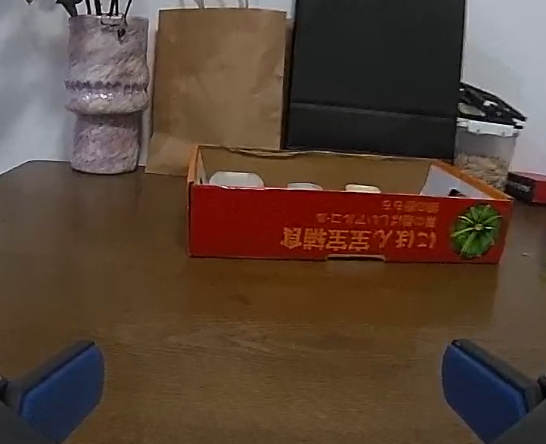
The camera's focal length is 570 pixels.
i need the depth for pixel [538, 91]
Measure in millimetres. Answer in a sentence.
Pixel [538, 91] sits about 895 mm away.
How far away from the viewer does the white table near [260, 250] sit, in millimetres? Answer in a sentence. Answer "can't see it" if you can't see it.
can't see it
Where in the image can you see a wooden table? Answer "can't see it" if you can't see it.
[142, 308]
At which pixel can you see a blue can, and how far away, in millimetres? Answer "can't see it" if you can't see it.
can't see it
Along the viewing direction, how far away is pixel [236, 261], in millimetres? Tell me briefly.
Estimated at 520 mm.
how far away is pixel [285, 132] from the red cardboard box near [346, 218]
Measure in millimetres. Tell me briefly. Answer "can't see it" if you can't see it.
Straight line: 323 mm.
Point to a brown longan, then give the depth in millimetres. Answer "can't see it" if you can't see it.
can't see it
